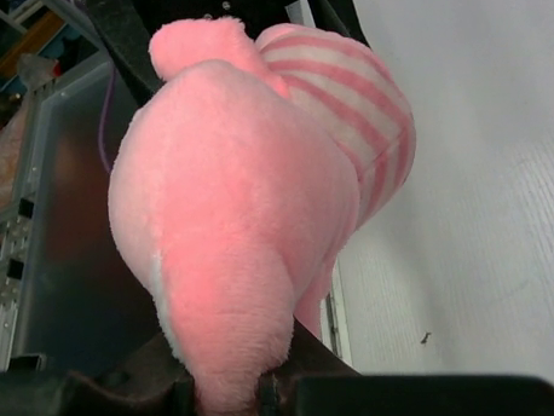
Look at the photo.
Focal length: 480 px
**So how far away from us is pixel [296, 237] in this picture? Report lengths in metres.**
The camera is 0.101 m from pixel [296, 237].

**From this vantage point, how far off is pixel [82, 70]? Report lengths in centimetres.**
I'd estimate 94.5 cm.

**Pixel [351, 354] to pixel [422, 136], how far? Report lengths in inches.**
About 9.1 in.

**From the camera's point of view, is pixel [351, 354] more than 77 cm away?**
no

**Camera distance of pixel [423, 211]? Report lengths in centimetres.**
The depth is 46.4 cm.

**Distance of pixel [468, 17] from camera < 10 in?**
no

